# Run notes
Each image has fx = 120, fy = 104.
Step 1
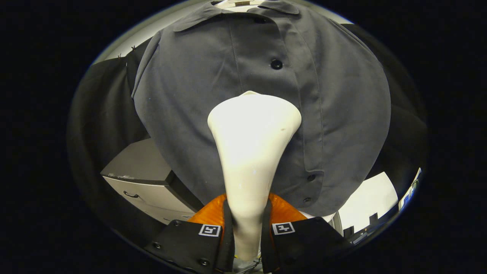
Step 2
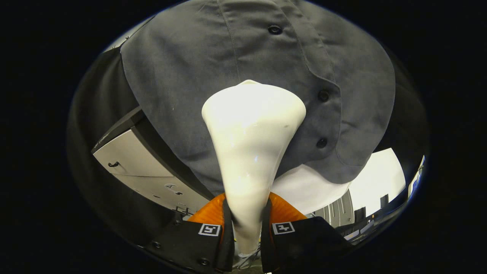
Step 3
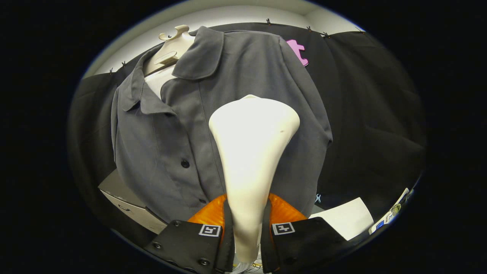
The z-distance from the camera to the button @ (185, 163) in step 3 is 18.8 centimeters.
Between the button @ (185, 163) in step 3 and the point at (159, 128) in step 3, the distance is 7.9 centimeters.
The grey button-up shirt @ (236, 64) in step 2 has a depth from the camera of 10.5 centimeters.
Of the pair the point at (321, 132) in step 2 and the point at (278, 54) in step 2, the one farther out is the point at (321, 132) in step 2.
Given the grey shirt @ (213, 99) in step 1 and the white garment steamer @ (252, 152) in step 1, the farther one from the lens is the grey shirt.
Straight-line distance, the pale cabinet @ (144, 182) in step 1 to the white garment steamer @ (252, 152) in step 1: 29.9 centimeters.
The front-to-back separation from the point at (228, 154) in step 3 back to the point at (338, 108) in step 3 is 63.9 centimeters.
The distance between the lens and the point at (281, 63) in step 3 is 14.1 centimeters.
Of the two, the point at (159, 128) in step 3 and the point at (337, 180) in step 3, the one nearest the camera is the point at (159, 128) in step 3.
